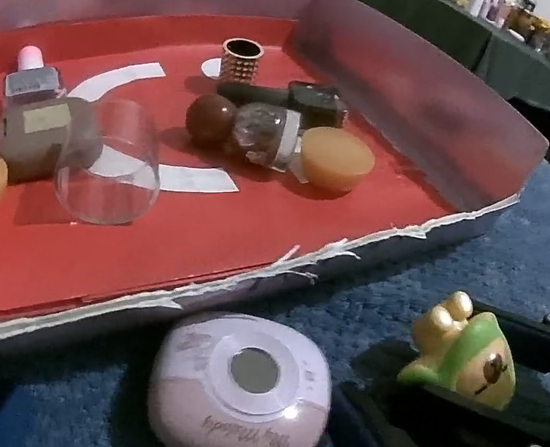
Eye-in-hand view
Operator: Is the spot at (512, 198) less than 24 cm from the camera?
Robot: Yes
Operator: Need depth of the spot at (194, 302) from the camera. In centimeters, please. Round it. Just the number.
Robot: 10
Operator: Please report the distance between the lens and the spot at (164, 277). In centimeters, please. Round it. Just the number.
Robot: 14
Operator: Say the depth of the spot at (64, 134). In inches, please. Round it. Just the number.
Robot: 6
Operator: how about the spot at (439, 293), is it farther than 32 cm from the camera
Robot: No
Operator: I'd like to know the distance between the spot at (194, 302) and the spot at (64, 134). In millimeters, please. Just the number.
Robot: 106
